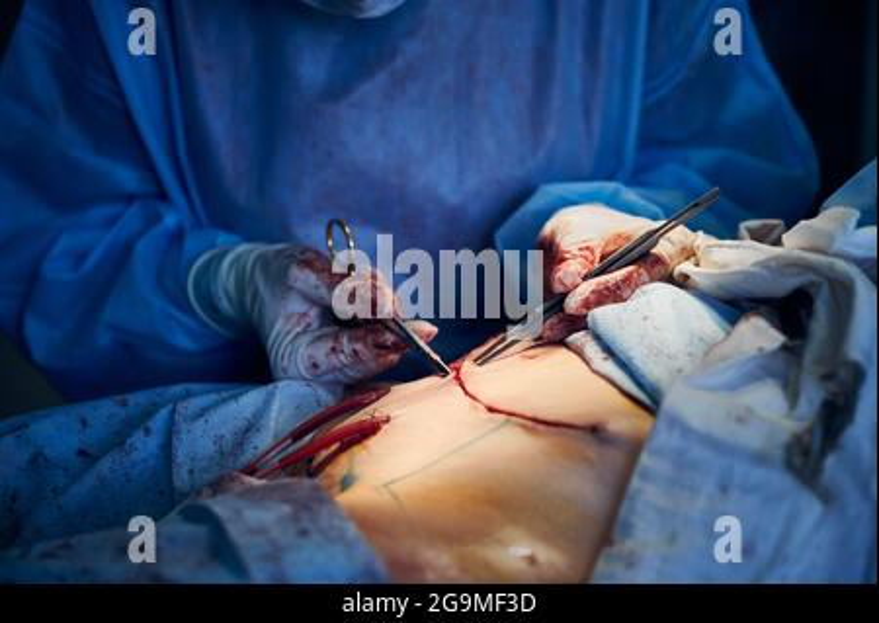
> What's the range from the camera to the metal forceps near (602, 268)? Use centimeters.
The depth is 88.8 cm.
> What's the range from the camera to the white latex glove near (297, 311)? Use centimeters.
The depth is 97.5 cm.
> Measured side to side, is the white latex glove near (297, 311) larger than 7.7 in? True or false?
false
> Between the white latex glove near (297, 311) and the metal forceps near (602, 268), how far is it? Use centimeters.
That's roughly 22.3 cm.
